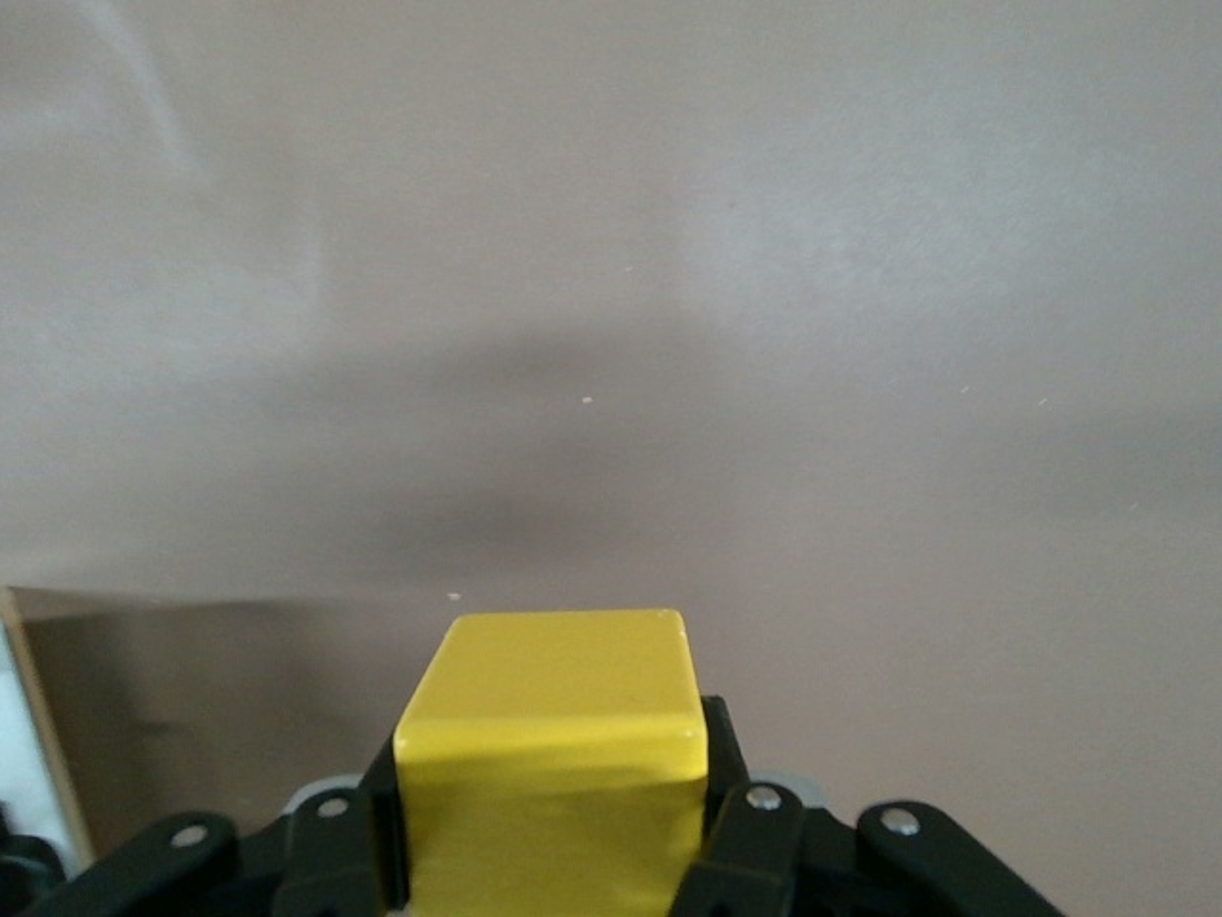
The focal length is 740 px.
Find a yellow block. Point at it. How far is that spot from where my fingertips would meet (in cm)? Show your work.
Where the fingertips would meet: pixel (567, 730), depth ~ 16.4 cm
Yellow block: pixel (554, 740), depth ~ 12.5 cm
Ahead = object depth - fingertip depth = 12.5 - 16.4 = -3.9 cm
Right of the fingertips ~ 0.0 cm
Down from the fingertips ~ -1.3 cm
Straight-line distance = sqrt(ahead**2 + right**2 + down**2) = sqrt((-3.9)**2 + 0.0**2 + (-1.3)**2) = 4.1 cm
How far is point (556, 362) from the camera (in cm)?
42.5
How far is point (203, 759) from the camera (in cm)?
51.0
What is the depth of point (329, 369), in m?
0.44
